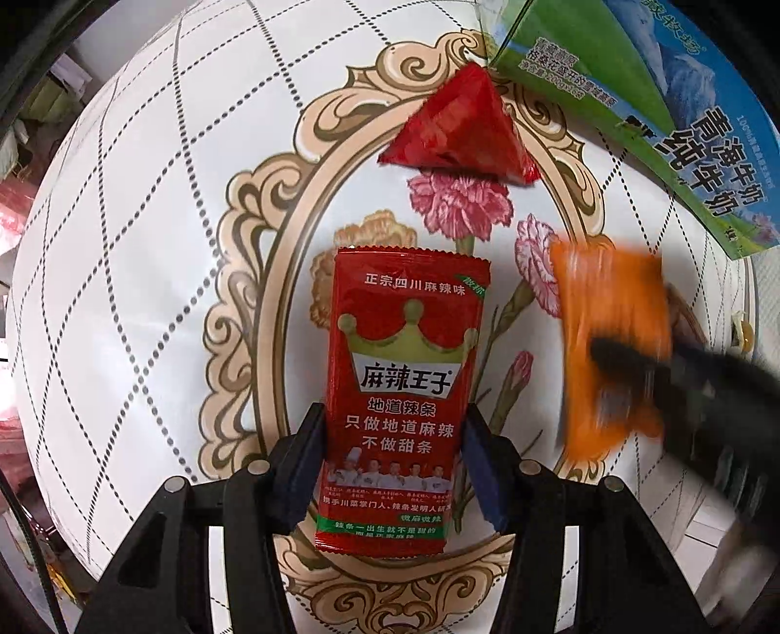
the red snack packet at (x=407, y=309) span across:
0.053 m.
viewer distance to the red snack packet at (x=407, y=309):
0.104 m.
